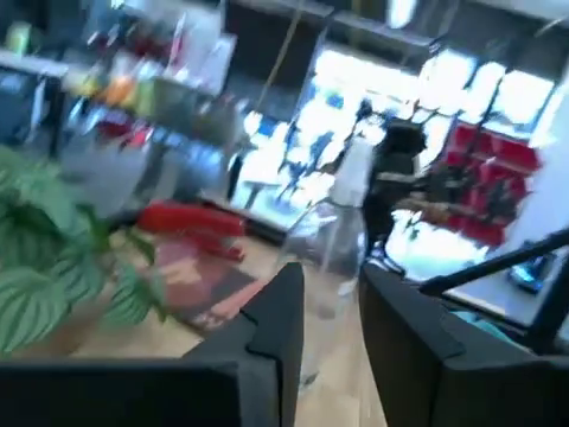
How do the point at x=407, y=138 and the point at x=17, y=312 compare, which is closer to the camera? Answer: point at x=17, y=312
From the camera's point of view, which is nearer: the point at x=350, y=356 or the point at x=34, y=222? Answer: point at x=34, y=222
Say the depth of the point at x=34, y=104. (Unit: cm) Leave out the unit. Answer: 290.3
